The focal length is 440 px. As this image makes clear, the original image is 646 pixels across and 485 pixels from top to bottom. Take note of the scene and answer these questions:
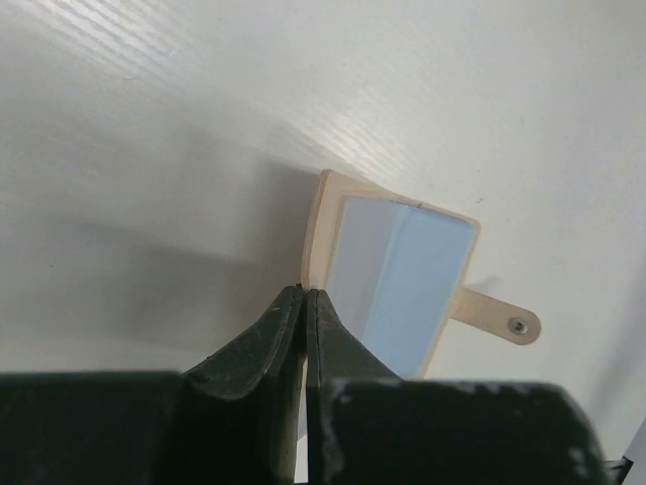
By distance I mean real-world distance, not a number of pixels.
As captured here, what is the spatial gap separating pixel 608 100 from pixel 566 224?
8.8cm

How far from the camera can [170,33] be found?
0.137 meters

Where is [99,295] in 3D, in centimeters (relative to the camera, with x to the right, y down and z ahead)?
(-7.9, 1.9, 15.3)

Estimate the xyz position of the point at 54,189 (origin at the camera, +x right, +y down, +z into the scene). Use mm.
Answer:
(-83, -16, 134)

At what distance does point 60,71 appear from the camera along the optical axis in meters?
0.125

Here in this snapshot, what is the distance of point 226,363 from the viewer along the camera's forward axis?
3.28 inches

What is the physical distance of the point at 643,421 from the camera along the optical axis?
27.41 inches

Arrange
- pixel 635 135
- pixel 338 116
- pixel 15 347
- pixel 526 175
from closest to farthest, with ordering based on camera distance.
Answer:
pixel 15 347 < pixel 338 116 < pixel 526 175 < pixel 635 135

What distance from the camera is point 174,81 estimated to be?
143 millimetres

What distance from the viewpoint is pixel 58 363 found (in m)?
0.153

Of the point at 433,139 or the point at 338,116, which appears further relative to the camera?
the point at 433,139

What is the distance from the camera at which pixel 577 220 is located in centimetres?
32.7

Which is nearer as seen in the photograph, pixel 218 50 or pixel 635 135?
pixel 218 50

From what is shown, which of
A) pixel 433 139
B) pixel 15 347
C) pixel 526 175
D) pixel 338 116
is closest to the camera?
pixel 15 347

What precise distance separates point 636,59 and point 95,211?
0.342 m

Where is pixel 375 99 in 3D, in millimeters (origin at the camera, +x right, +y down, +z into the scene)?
(23, -61, 189)

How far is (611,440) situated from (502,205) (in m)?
0.549

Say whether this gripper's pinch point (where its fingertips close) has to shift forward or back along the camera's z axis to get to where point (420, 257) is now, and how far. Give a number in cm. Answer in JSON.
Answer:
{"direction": "forward", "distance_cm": 2.7}

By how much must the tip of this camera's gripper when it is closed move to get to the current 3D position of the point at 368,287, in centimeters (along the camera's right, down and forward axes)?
(2.2, -0.1, 1.9)

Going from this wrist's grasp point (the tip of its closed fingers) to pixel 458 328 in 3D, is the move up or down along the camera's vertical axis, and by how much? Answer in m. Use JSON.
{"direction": "down", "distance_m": 0.038}

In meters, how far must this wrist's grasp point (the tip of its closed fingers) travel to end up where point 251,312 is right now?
0.051

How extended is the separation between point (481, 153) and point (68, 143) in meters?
0.197

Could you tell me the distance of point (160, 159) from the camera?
14.9 cm

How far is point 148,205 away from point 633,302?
0.503m

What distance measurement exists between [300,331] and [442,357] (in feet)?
0.657

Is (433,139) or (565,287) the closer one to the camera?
(433,139)

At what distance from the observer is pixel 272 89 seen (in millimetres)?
162
